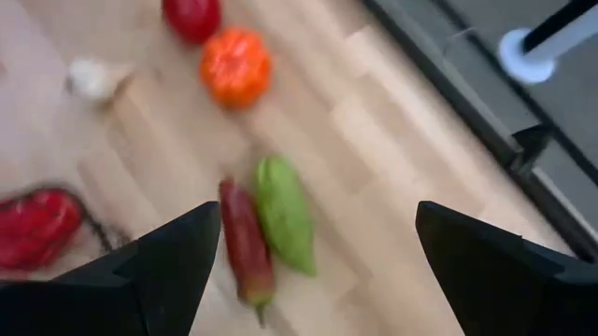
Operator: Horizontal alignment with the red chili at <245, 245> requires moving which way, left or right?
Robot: Left.
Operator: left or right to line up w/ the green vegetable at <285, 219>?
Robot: Left.
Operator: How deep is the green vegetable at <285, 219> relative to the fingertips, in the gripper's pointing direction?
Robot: Approx. 155 millimetres.
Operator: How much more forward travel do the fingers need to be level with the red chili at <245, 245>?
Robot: Approx. 147 millimetres.
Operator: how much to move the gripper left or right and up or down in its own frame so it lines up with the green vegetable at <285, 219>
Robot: 22 millimetres left / 94 millimetres down.
